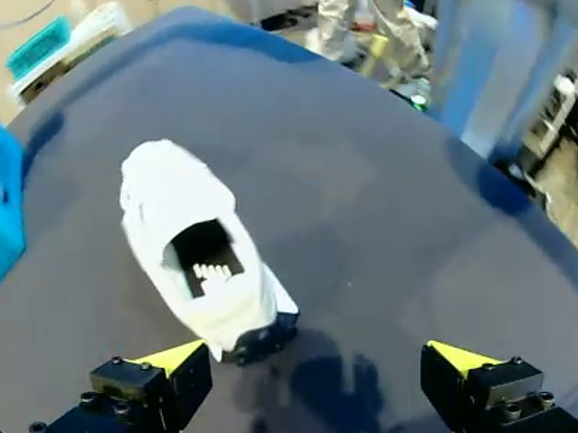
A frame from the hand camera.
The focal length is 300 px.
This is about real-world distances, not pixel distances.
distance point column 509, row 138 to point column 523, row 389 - 82 centimeters
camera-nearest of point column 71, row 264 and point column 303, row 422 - Point column 303, row 422
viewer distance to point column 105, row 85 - 57 centimeters
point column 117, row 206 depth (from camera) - 38 centimeters
